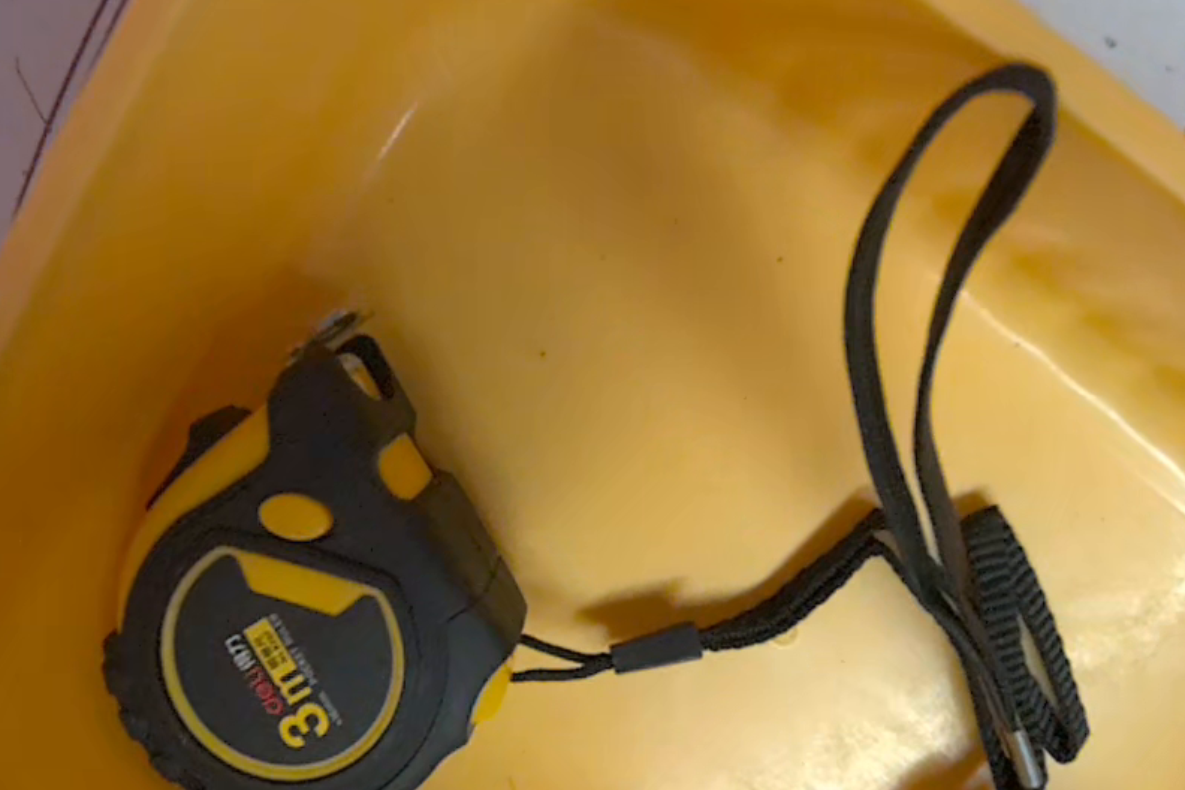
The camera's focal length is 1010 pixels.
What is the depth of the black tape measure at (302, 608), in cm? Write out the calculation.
Real size ≈ 6.2 cm
Edges: (187, 444), (424, 780)
Size in the image = √((424 − 187)² + (780 − 444)²) = 411 px
Depth = focal length × real size / size in the image = 1010 × 6.2 / 411 = 15.2 cm
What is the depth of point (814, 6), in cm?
13.1
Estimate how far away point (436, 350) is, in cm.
18.2
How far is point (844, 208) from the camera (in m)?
0.176
